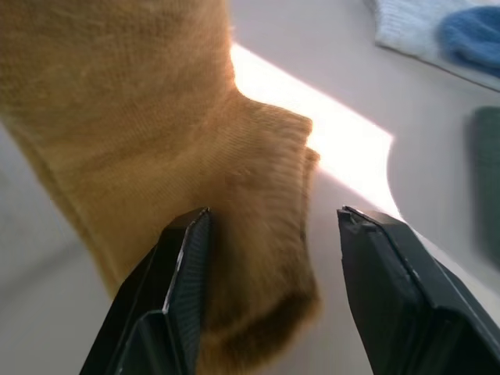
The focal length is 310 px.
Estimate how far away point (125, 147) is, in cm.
9.6
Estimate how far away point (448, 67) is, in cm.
18.5
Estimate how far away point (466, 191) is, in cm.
14.8
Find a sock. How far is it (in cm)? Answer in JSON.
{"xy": [126, 112], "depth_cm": 9.2}
